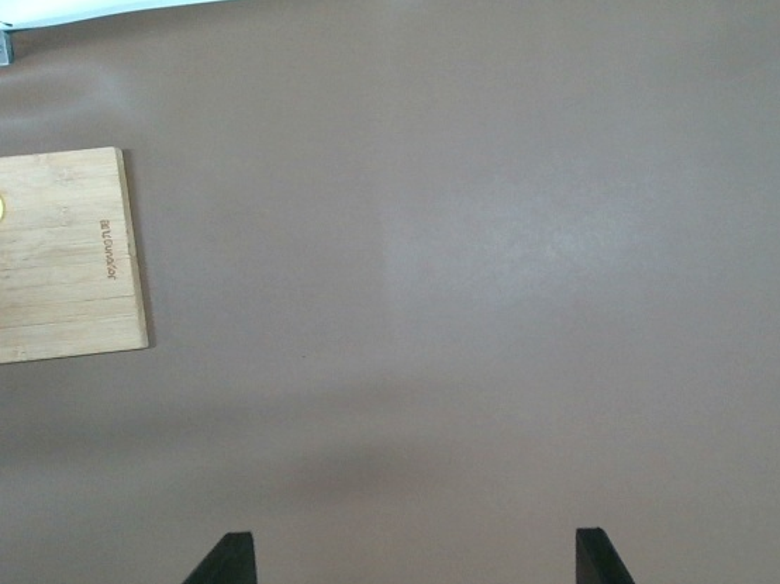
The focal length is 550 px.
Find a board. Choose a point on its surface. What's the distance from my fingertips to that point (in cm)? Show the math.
Where the fingertips would meet: at (417, 535), depth: about 16.4 cm
Board: at (71, 277), depth: about 63.5 cm
Forward = object depth - fingertip depth = 63.5 - 16.4 = 47.1 cm
Right of the fingertips: about -44.0 cm
Down from the fingertips: about -13.0 cm
Distance = sqrt(forward^2 + right^2 + down^2) = sqrt(47.1^2 + (-44.0)^2 + (-13.0)^2) = 65.8 cm
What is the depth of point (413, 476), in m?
0.67
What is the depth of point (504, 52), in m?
0.64
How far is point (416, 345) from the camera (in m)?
0.66
